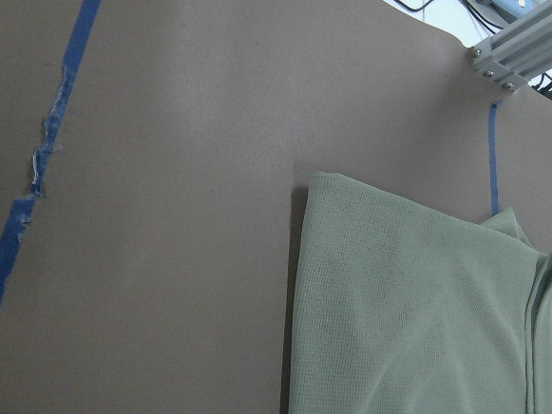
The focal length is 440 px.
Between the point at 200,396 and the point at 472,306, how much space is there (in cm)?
25.5

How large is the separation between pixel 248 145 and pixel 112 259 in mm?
126

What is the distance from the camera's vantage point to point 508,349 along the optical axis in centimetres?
39.6

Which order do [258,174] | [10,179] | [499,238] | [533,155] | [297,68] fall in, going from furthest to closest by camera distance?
[533,155], [499,238], [297,68], [258,174], [10,179]

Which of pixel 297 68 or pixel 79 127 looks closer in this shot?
pixel 79 127

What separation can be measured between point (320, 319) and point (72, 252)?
169 millimetres

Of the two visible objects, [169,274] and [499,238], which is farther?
[499,238]

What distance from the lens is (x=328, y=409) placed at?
29.2 cm

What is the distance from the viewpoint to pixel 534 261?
450 mm

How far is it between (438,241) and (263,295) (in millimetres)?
180

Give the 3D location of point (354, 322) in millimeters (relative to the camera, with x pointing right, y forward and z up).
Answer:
(58, 325, -85)

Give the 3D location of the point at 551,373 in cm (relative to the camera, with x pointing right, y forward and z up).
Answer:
(25.9, 41.4, -15.7)

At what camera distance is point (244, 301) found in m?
0.289

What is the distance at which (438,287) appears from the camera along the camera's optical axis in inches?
14.82

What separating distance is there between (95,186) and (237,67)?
0.471 ft

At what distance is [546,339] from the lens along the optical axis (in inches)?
16.75

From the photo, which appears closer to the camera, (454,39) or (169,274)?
(169,274)

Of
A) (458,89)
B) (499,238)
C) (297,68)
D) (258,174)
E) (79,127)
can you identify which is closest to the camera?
(79,127)

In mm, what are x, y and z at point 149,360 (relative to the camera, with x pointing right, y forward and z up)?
(-73, 251, -88)

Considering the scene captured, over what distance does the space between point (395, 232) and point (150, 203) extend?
20.2 cm

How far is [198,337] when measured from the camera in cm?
26.8

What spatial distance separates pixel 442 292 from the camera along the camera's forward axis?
14.84 inches

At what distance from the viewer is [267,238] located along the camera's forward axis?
1.018 feet
